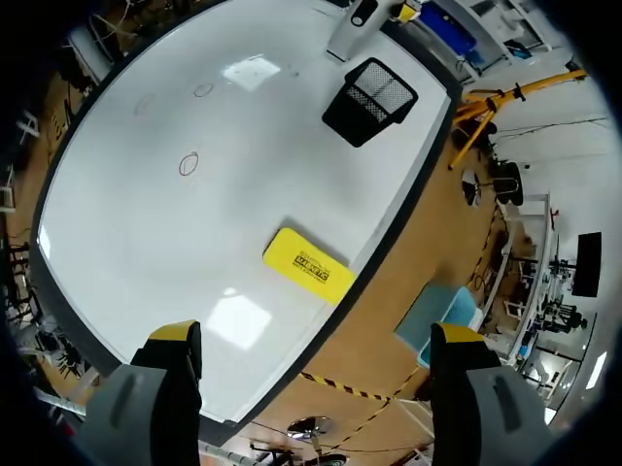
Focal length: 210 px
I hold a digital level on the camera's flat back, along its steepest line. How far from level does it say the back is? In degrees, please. About 14 deg
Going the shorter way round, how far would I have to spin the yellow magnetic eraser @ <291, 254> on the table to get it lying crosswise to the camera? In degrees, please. About 35 deg
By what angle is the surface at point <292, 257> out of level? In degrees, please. About 3 deg
